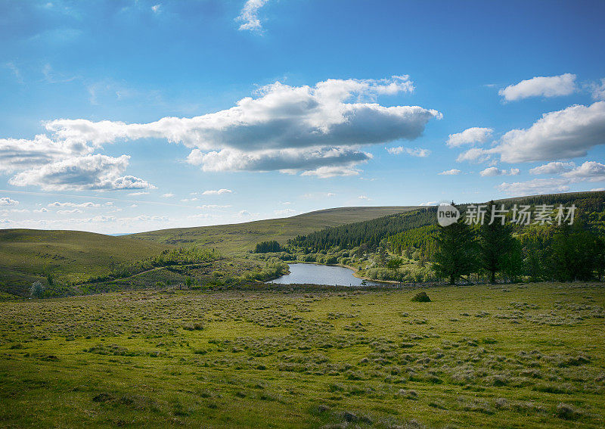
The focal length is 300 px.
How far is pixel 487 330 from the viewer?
93.9 feet

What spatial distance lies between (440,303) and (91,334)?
4515cm

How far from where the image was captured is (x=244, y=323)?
129ft

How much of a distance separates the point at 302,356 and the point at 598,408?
57.5 ft

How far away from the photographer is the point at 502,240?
6391 centimetres

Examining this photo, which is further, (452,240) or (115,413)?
(452,240)

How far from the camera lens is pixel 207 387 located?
18062 mm

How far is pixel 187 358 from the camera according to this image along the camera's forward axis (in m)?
25.5

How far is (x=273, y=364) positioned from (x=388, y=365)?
864 centimetres

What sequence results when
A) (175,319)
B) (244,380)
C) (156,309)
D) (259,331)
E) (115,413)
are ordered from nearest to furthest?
(115,413)
(244,380)
(259,331)
(175,319)
(156,309)

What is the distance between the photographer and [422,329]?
30750 millimetres

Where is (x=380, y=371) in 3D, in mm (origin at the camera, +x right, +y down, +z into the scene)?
(5318, 10792, 20906)

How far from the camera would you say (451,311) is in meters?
38.9

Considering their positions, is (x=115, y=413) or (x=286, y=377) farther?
(x=286, y=377)

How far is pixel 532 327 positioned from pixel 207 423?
96.3 ft

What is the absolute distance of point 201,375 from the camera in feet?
67.2

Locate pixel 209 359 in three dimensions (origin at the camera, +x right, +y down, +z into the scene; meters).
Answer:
(-7.72, 11.94, 25.19)

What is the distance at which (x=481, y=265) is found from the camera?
65.5 meters

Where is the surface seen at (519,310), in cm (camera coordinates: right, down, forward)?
(2560, 1135, 3600)

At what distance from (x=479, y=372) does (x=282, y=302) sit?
127 ft

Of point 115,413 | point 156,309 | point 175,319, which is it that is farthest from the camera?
point 156,309

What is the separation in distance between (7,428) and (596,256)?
287 ft

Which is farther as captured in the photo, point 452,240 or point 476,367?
point 452,240
